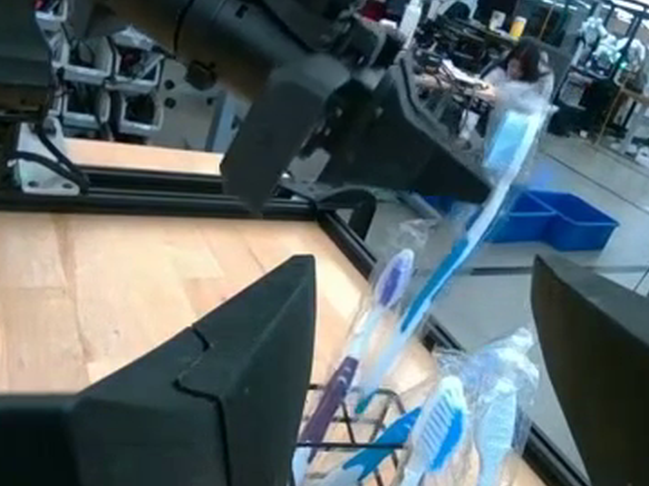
How far away is the toothbrush at (394, 276) from the hand's fingertips?
Options: 43 millimeters | 21 millimeters | 178 millimeters | 87 millimeters
=> 178 millimeters
